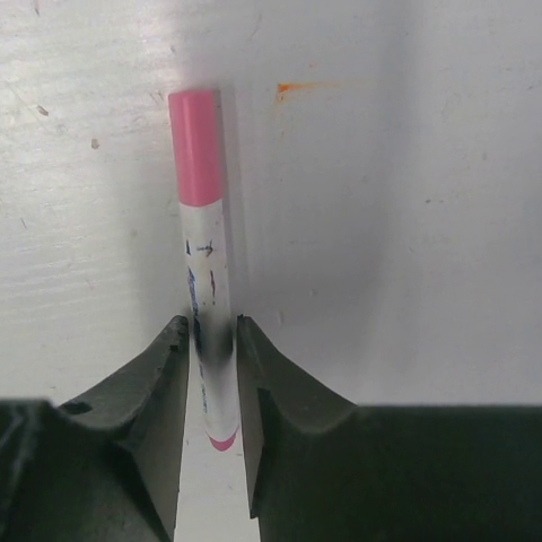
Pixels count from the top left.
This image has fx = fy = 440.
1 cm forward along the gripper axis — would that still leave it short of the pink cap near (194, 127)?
Yes.
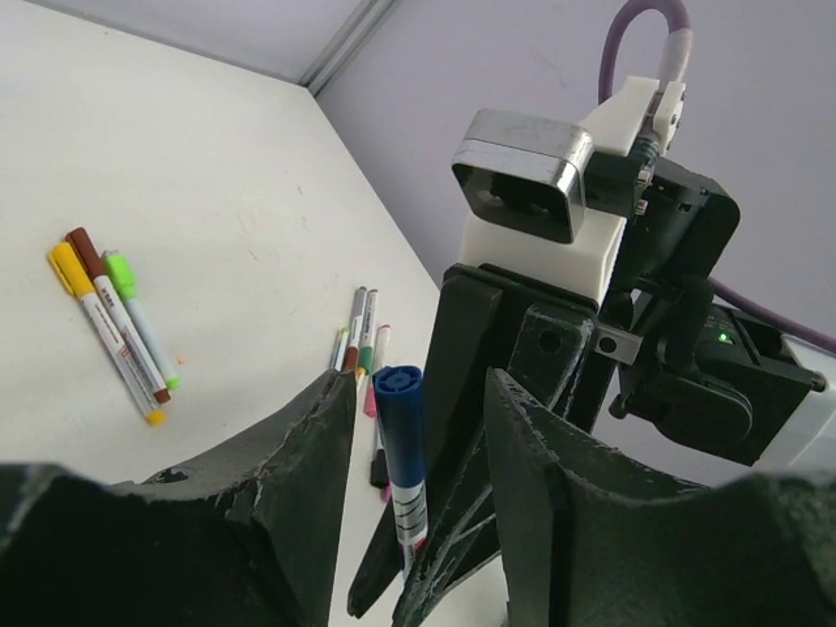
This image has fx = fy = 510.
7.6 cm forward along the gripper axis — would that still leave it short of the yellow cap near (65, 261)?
Yes.
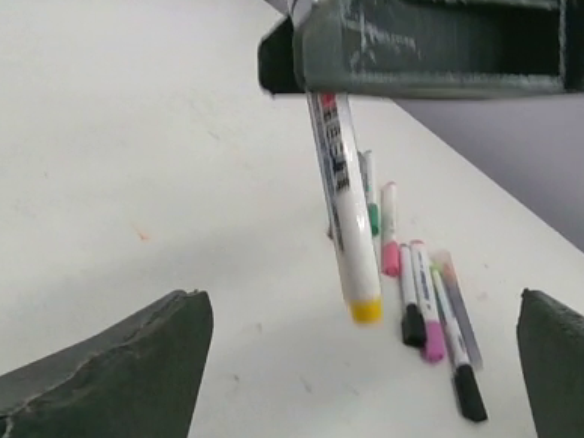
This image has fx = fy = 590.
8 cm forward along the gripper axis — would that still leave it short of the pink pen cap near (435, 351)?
Yes.
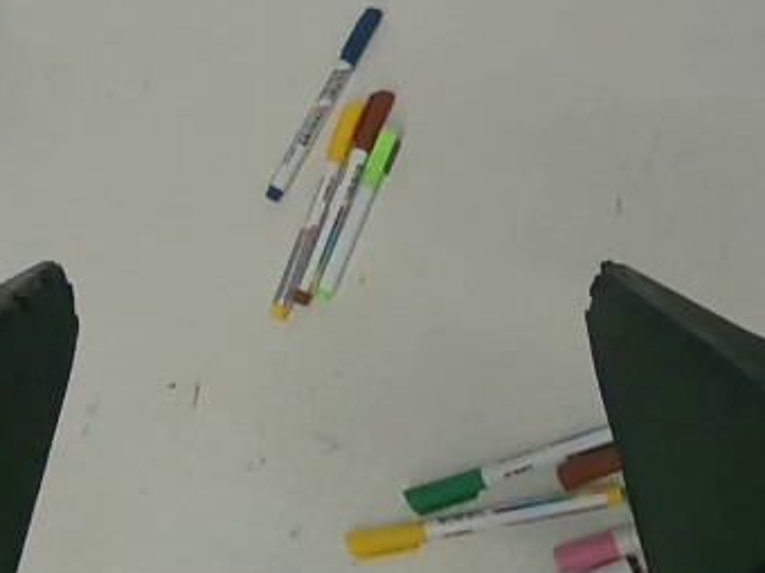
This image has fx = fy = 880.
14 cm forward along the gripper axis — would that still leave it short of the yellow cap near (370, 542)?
No.
